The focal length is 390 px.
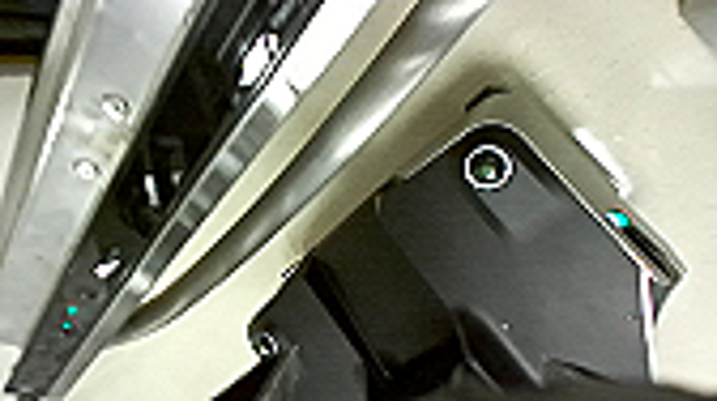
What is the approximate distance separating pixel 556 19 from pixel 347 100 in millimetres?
586

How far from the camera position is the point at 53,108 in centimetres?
16.2

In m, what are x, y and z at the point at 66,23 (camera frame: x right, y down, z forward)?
(-0.110, -0.067, 0.145)

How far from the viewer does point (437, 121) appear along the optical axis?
74.8 centimetres

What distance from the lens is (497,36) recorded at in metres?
0.669

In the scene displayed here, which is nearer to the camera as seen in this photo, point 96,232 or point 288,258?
point 96,232

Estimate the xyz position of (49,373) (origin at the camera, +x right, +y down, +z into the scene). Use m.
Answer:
(-0.262, 0.147, 0.326)

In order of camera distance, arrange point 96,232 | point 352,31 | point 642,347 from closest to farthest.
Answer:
point 352,31 < point 96,232 < point 642,347

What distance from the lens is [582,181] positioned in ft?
1.544

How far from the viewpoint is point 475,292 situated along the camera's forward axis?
51.9cm

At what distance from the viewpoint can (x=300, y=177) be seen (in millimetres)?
236

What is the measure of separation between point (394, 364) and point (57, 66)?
620mm

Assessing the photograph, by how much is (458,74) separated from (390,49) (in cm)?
57.0

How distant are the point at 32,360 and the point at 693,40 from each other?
2.900 feet

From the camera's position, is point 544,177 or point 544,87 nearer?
point 544,177

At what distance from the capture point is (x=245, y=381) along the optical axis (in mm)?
114

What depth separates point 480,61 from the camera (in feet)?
2.266

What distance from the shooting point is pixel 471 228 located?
1.653ft

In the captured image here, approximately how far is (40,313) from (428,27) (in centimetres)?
31.0

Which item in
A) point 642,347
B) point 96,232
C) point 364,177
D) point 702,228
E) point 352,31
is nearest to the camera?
point 352,31

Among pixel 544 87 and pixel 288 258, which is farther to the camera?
pixel 288 258

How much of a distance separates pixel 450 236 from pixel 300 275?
0.292 m

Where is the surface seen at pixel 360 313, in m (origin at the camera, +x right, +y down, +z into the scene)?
(0.005, 0.198, 0.673)
